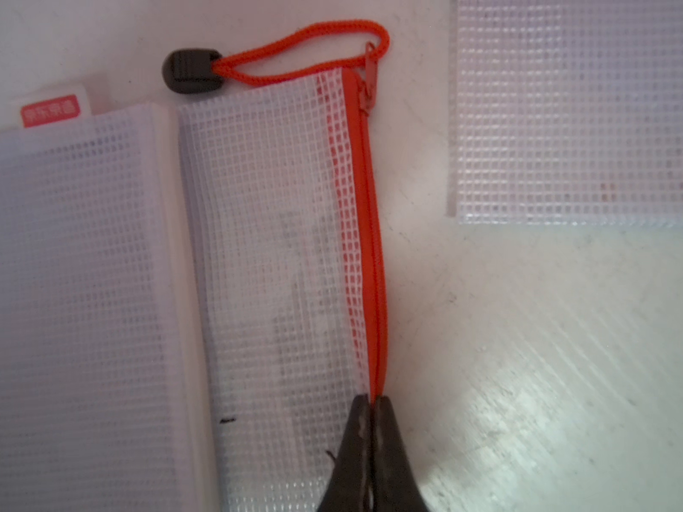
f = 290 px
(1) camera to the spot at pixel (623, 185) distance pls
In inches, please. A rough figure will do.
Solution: 3
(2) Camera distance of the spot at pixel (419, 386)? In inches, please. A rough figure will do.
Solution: 4
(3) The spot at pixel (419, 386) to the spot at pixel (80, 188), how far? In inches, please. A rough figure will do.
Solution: 5
